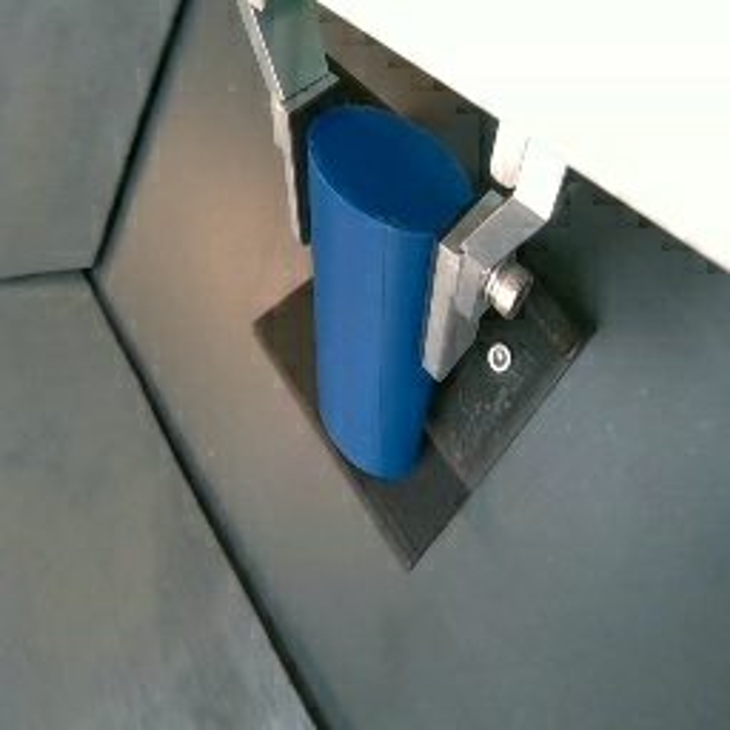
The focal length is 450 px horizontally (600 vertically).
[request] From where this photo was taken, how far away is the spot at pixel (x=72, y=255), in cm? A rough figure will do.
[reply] The depth is 35 centimeters.
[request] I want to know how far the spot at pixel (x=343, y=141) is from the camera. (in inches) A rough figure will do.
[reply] About 5 inches from the camera.
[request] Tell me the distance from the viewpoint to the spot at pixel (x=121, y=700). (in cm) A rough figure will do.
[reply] Roughly 26 centimeters from the viewpoint.
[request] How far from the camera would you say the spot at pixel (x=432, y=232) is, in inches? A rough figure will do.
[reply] Maybe 5 inches.
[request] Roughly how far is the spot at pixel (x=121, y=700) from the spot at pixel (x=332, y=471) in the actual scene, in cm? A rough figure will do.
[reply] About 16 centimeters, straight-line.
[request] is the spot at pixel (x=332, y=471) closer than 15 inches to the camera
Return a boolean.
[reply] true
